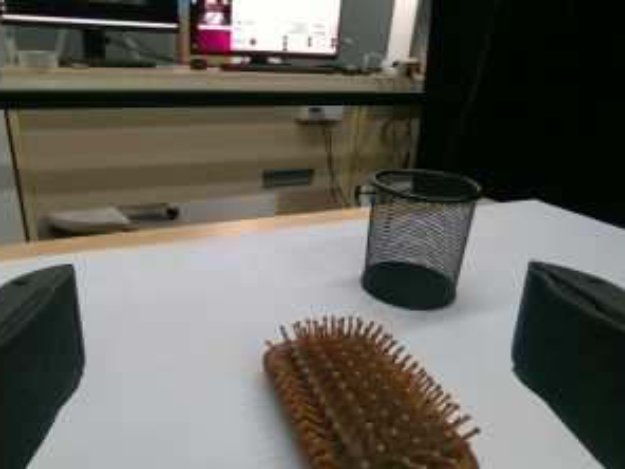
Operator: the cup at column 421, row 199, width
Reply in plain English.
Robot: Roughly 76 mm.
